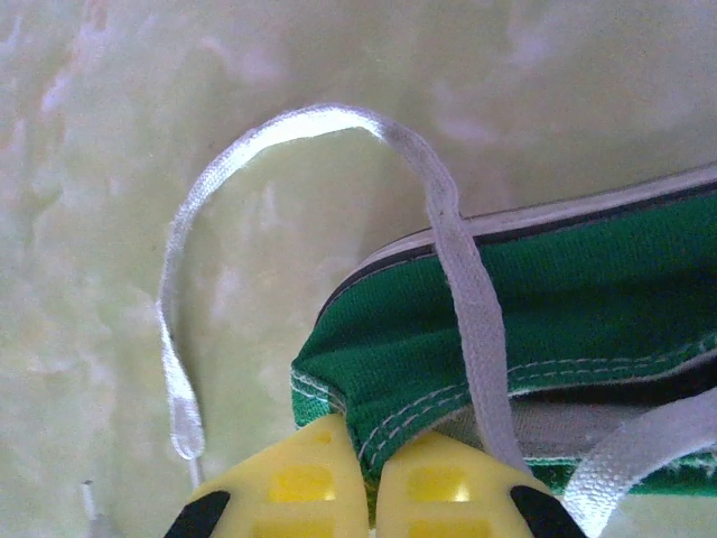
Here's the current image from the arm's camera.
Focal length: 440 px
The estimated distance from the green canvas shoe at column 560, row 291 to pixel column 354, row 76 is 0.078 meters.
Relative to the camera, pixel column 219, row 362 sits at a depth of 0.148 meters.
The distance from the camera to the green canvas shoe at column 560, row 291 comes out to 0.094 meters.
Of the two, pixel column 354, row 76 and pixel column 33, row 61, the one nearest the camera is pixel column 354, row 76.
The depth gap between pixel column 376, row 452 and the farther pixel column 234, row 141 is 0.058 meters.
